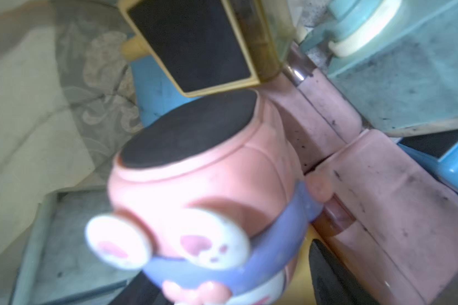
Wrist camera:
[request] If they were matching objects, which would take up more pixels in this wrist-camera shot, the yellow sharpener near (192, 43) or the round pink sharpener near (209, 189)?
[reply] the round pink sharpener
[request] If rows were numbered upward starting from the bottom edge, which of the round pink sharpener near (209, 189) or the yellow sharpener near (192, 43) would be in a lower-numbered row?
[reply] the round pink sharpener
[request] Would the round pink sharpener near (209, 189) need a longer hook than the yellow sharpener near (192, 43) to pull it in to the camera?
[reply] no
